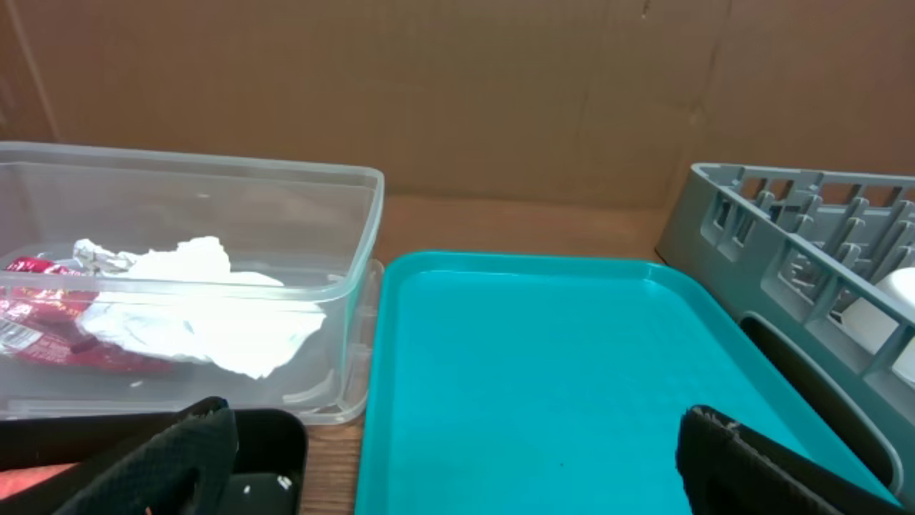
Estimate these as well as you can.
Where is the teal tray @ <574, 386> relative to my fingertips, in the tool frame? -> right 8.2 centimeters, down 15.6 centimeters and forward 18.7 centimeters
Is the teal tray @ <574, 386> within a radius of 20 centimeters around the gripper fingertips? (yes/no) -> no
